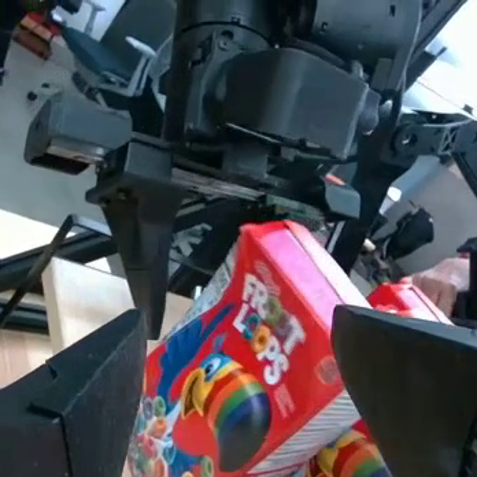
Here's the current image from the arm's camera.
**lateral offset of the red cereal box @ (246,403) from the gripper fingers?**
From here, 0.3 inches to the right.

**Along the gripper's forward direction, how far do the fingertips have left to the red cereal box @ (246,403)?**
I'd say 1.8 inches.

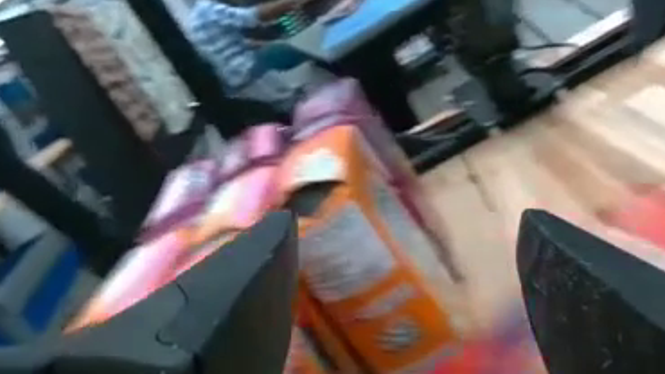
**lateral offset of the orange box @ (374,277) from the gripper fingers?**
From here, 0.1 inches to the left.

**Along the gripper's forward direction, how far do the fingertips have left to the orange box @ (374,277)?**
I'd say 4.0 inches.

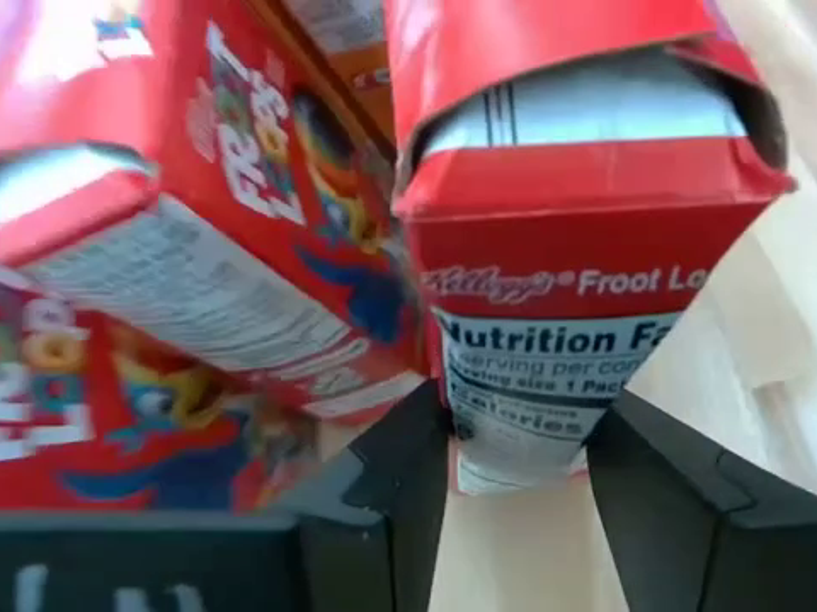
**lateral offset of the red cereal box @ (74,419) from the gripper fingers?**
From here, 3.7 inches to the left.

